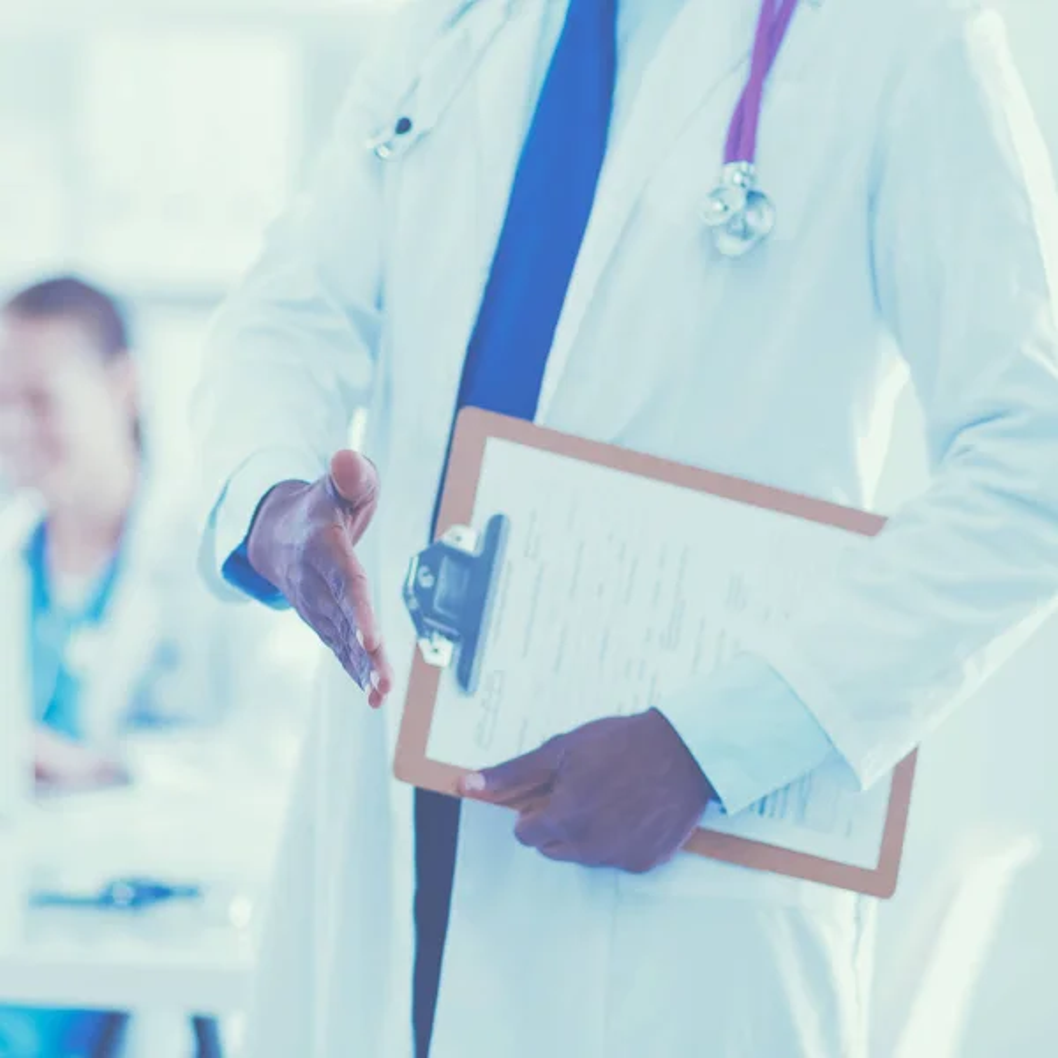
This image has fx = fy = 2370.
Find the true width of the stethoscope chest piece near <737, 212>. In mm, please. 46 millimetres
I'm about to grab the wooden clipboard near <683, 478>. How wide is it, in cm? 27.1 centimetres
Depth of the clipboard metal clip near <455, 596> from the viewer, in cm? 145.6 centimetres
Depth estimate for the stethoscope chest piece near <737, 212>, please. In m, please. 1.507 metres
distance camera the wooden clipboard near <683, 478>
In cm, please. 147.8 centimetres
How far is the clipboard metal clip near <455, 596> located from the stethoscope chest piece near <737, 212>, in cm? 30.6 centimetres
